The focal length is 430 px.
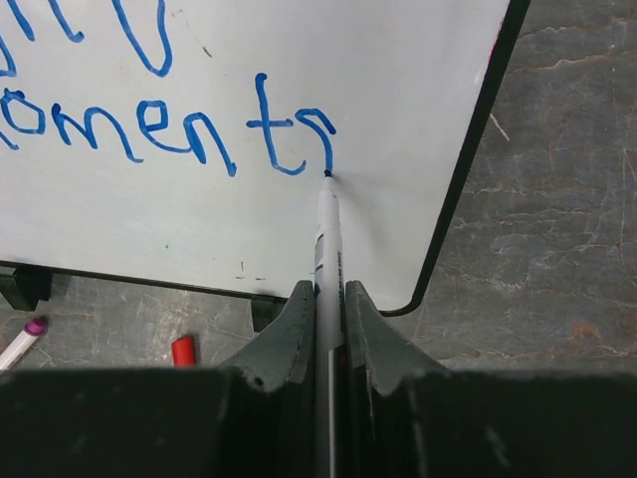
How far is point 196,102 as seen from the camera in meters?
0.16

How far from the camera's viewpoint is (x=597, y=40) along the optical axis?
0.26m

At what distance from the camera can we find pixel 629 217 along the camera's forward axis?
0.875 ft

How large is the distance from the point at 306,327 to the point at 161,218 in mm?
143

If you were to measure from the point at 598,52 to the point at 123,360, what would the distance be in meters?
0.37

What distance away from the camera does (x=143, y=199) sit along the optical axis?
21.0cm

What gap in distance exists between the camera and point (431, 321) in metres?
0.28

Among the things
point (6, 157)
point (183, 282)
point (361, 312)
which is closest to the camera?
point (361, 312)

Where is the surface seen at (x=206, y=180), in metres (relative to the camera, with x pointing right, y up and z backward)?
(-0.050, 0.026, -0.194)

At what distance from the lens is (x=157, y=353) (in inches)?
11.43

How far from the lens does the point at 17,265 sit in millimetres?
271

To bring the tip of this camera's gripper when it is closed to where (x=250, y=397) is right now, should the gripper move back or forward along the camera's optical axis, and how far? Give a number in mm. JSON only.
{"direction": "back", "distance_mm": 107}

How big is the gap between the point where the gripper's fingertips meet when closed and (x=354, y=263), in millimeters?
73

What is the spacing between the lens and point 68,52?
15.7 cm

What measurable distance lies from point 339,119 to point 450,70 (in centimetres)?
4.2

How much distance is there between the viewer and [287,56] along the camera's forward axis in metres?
0.14

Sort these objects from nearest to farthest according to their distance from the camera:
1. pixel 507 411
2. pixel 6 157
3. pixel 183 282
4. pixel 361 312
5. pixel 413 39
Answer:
1. pixel 507 411
2. pixel 361 312
3. pixel 413 39
4. pixel 6 157
5. pixel 183 282

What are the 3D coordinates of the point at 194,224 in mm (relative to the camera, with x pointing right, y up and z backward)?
(-62, 7, -218)

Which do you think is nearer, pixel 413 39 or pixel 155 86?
pixel 413 39

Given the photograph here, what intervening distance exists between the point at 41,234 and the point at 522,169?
0.29m

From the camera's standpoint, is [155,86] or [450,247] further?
[450,247]

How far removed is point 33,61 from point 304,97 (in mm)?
101

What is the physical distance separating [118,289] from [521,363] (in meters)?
0.27

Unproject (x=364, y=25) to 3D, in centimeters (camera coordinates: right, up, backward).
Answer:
(1.5, 6.6, -13.3)

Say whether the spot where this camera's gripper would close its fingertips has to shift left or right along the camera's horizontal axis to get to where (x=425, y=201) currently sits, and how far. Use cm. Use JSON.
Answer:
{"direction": "right", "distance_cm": 4.1}

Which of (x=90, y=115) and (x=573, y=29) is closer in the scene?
(x=90, y=115)

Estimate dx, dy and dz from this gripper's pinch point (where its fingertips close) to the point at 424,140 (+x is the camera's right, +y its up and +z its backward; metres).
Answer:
(0.035, 0.055, -0.011)
